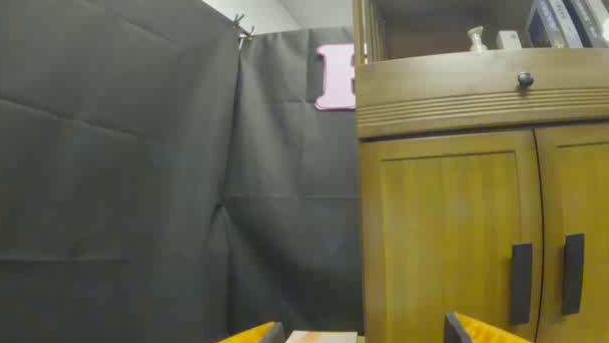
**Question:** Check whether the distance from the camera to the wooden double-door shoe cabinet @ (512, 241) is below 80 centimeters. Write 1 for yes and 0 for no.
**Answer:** 1

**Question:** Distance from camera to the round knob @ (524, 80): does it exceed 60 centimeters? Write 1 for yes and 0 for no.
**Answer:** 0

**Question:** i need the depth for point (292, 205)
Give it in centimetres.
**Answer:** 121.8 centimeters.

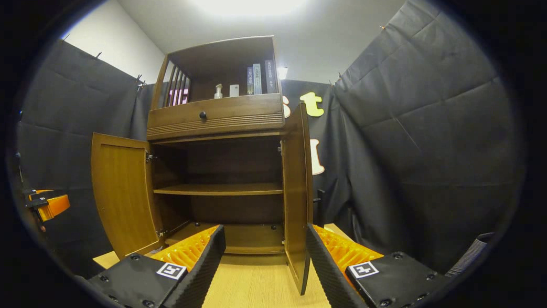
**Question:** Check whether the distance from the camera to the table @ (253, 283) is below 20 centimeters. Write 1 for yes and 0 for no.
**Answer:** 0

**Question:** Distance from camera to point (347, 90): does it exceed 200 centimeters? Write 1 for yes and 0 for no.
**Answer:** 0

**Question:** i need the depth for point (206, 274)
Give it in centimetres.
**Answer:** 7.7 centimeters.

